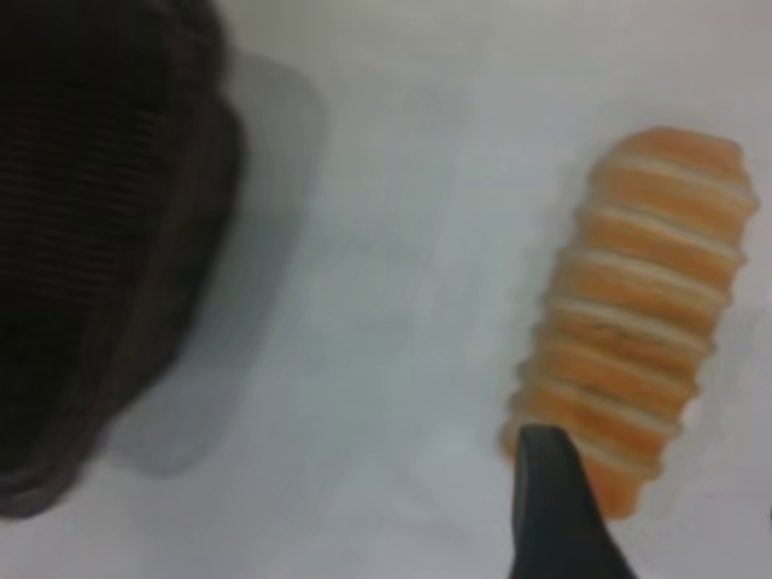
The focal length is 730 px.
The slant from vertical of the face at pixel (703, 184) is 63°.
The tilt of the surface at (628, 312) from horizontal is 8°.
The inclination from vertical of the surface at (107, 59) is 7°.
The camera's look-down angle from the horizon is 72°.
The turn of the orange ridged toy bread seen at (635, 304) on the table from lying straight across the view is 68°.
